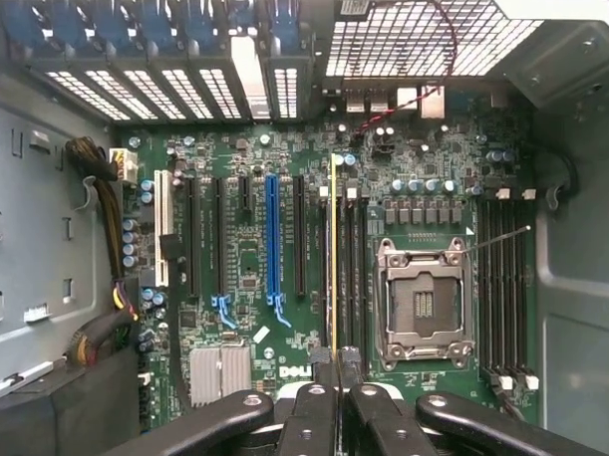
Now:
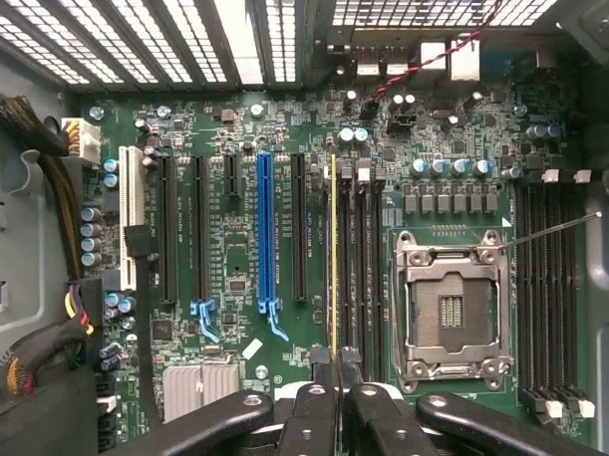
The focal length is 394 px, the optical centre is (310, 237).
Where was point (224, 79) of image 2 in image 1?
[239, 116]
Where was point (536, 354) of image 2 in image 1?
[494, 339]
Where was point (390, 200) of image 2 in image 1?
[374, 213]
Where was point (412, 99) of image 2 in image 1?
[391, 131]
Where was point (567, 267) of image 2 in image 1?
[519, 267]
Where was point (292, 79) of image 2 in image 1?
[294, 115]
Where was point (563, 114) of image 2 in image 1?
[517, 141]
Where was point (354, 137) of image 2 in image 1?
[344, 162]
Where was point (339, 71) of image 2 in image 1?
[332, 108]
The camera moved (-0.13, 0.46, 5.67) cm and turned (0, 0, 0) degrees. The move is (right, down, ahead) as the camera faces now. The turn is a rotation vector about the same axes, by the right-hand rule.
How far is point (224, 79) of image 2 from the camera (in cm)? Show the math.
Match in image 1: (239, 116)
Lens distortion: small
With the camera's turn undone = (239, 116) rotated by (0, 0, 0) degrees = (239, 116)
Disparity in y = 116 − 79 = 37 px
Pixels from centre = 116 − 237 = -121 px
Depth = (focal length × move down − pixels from centre × move ahead) ÷ disparity = (394 × 0.46 − (-121) × 5.67) ÷ 37 = (181.24 − (-686.07)) ÷ 37 = 867.31 ÷ 37 = 23.4 cm
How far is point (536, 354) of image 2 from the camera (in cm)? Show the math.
Match in image 1: (494, 339)
Lens distortion: small
With the camera's turn undone = (494, 339) rotated by (0, 0, 0) degrees = (494, 339)
Disparity in x = 494 − 536 = -42 px
Pixels from centre = 494 − 310 = 184 px
Depth = (focal length × move right − pixels from centre × move ahead) ÷ disparity = (394 × (-0.13) − 184 × 5.67) ÷ (-42) = (-51.22 − 1043.28) ÷ (-42) = -1094.5 ÷ (-42) = 26.1 cm
